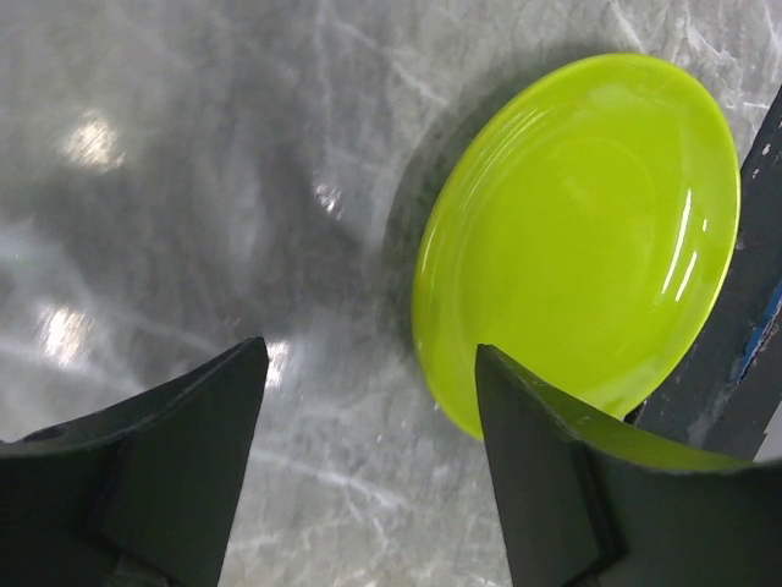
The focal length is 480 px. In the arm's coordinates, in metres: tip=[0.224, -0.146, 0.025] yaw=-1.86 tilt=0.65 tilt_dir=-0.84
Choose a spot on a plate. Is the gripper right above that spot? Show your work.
Plate: pixel (579, 237)
Going straight down, the gripper lands at: (351, 329)
Offset right in the picture ≈ 0.093 m
Offset up in the picture ≈ 0.027 m
Picture right, in the arm's axes = (cos(yaw), sin(yaw)) = (cos(-1.86), sin(-1.86)) = (-0.285, -0.958)
Picture up, in the arm's axes = (-sin(yaw), cos(yaw)) = (0.958, -0.285)
Move = offset right × picture right + offset up × picture up = 0.093 × (-0.285, -0.958) + 0.027 × (0.958, -0.285) = (-0.001, -0.097) m
New position = tip + move = (0.224, -0.146) + (-0.001, -0.097) = (0.223, -0.243) m
Distance to move = √((-0.001)² + (-0.097)²) = 0.097 m
Lined up (within 0.02 m)? 0.097 ≥ 0.02, so no
